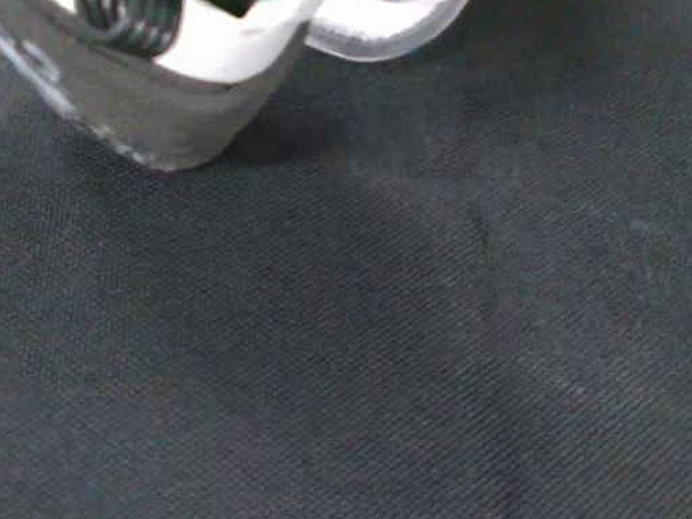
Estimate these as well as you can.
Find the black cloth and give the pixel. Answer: (x=455, y=368)
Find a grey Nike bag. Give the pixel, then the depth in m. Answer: Not found
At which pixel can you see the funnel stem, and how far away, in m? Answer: Funnel stem not found
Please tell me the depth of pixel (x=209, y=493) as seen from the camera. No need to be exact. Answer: About 0.10 m
